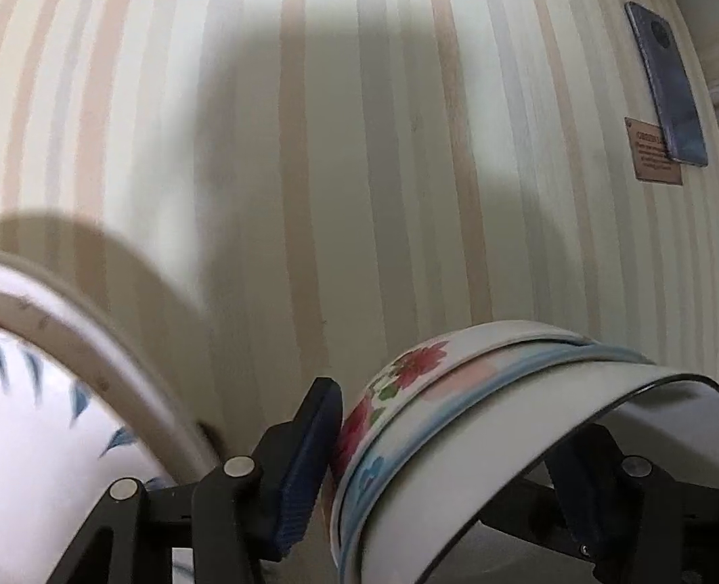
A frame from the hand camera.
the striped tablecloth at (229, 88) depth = 0.166 m.
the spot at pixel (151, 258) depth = 0.159 m.
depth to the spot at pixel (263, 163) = 0.172 m.
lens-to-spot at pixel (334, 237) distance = 0.182 m.
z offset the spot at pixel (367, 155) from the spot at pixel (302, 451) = 0.093 m.
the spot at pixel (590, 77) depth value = 0.228 m.
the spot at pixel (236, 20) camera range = 0.164 m.
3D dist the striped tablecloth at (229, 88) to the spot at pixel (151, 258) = 0.082 m.
